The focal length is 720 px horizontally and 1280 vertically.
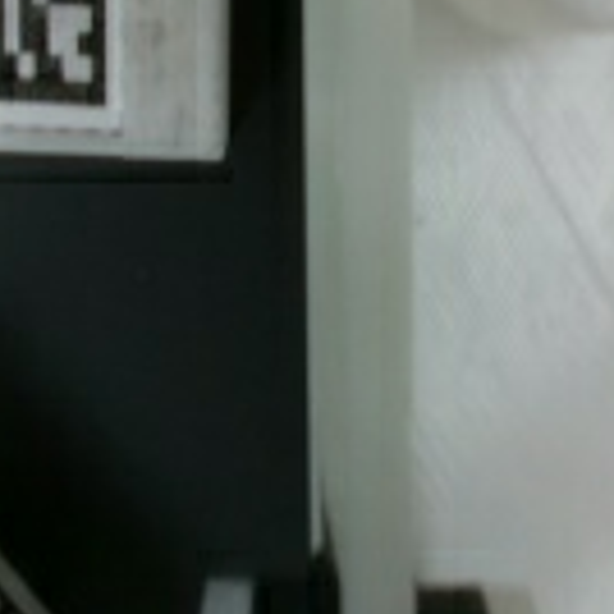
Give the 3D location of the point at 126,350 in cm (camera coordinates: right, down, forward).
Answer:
(-4.1, 0.5, 16.4)

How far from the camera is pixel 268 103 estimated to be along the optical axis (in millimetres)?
160

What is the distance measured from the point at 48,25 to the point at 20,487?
0.216 feet

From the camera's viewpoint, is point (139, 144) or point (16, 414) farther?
point (16, 414)

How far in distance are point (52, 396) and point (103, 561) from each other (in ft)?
0.08

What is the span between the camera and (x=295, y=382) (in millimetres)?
167

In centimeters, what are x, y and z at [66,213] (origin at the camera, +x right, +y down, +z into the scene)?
(-5.3, -1.2, 16.0)

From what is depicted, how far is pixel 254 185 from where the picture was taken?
162 millimetres

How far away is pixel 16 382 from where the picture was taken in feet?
0.54

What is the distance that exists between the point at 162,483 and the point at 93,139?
0.06 meters

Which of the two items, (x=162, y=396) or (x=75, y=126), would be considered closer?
(x=75, y=126)

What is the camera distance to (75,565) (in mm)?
168

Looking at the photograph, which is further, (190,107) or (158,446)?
(158,446)

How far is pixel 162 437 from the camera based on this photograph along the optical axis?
0.17 metres

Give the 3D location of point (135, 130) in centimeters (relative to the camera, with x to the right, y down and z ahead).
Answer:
(-3.1, -1.8, 13.0)

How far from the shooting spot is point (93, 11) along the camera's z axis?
0.13 metres

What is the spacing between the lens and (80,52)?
0.13m

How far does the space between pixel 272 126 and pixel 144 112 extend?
3.8 cm

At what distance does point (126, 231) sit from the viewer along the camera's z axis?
161mm

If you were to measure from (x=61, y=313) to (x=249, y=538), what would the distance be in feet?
0.17
